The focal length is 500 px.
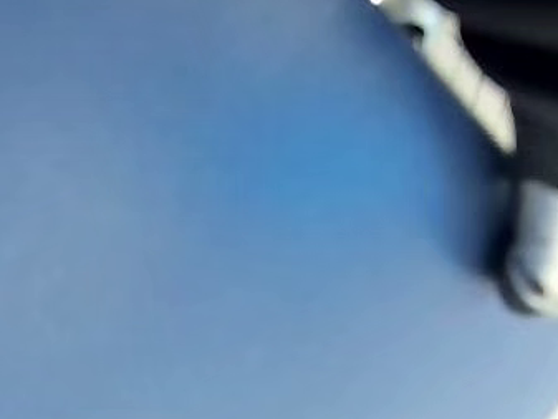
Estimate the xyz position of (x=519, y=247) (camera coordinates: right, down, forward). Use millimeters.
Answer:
(44, 7, 91)

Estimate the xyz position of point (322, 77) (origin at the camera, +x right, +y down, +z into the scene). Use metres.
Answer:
(0.005, -0.017, 0.062)

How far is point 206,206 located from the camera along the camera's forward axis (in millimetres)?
62

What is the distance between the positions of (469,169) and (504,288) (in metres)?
0.03

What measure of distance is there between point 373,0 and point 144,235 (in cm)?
4.1

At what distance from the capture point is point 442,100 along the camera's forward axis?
0.07 m

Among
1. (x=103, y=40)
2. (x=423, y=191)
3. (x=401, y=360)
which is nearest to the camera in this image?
(x=103, y=40)

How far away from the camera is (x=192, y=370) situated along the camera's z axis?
71 millimetres

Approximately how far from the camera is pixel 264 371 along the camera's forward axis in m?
0.08

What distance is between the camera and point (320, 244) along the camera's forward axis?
0.07 meters

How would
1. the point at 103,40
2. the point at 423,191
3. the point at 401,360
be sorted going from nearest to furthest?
1. the point at 103,40
2. the point at 423,191
3. the point at 401,360

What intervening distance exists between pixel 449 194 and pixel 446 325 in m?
0.03

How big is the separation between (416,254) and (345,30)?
0.04m

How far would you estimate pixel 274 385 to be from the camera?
0.08 meters

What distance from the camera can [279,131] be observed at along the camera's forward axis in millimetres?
63

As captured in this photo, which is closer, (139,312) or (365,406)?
(139,312)

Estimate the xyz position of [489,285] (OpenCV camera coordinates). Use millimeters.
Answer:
(43, 15, 103)

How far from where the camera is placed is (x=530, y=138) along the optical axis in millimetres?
72

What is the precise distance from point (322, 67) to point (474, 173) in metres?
0.04

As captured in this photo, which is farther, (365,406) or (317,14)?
(365,406)

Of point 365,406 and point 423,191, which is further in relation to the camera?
point 365,406

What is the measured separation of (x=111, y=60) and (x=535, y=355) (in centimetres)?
12.3

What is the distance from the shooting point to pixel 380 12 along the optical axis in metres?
0.06
